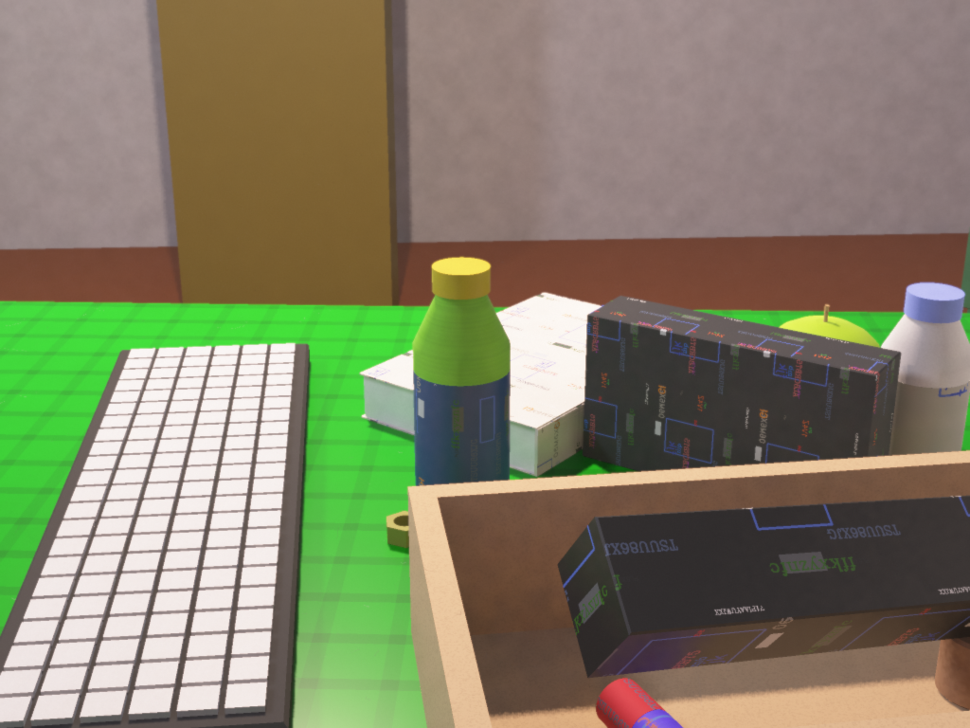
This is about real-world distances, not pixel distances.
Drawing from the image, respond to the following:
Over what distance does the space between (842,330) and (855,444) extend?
112 millimetres

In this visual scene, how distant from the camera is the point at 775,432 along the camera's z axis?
713 millimetres

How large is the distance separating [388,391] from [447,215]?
2605mm

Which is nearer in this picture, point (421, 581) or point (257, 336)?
point (421, 581)

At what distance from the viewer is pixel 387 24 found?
2653 millimetres

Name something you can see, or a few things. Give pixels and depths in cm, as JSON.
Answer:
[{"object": "bottle", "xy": [461, 380], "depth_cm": 67.6}]

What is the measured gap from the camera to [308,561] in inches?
26.60

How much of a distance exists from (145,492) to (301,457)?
0.299ft

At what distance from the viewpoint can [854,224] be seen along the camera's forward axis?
3476 mm

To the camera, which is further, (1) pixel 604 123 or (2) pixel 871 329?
(1) pixel 604 123

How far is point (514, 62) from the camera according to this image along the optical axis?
10.716ft

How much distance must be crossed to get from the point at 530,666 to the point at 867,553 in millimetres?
161

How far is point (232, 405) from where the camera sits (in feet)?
2.712

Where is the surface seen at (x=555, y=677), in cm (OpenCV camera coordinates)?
(3.1, 13.6, 57.8)

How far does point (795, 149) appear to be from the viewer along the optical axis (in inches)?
133.53

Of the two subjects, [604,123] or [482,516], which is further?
[604,123]

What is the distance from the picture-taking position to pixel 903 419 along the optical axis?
2.379 feet

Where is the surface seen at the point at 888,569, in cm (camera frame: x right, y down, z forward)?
(15.3, 7.8, 50.3)
